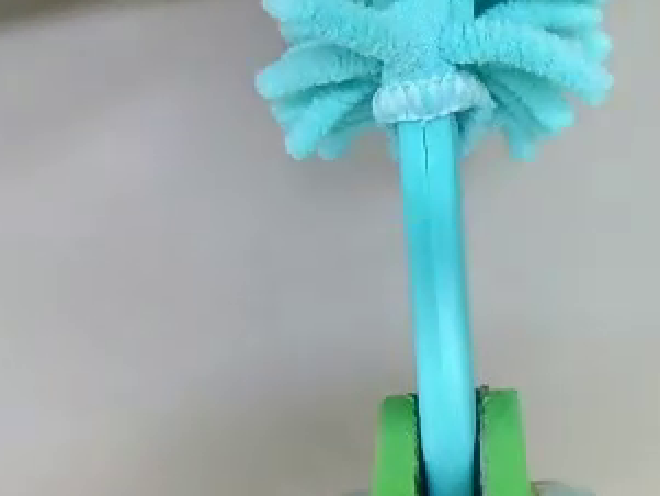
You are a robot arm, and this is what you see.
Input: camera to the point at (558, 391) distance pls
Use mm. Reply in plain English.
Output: Seen from the camera, the point at (558, 391) lies at a depth of 359 mm.
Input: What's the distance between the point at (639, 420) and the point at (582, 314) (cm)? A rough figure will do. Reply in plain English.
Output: Taking depth into account, the point at (639, 420) and the point at (582, 314) are 6 cm apart.
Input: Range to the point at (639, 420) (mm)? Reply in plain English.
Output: The z-distance from the camera to the point at (639, 420) is 358 mm.
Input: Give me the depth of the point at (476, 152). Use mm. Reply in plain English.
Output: The range from the camera to the point at (476, 152) is 360 mm.
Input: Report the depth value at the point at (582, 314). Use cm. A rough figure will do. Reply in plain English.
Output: The point at (582, 314) is at a depth of 36 cm.
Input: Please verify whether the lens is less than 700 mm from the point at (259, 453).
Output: Yes
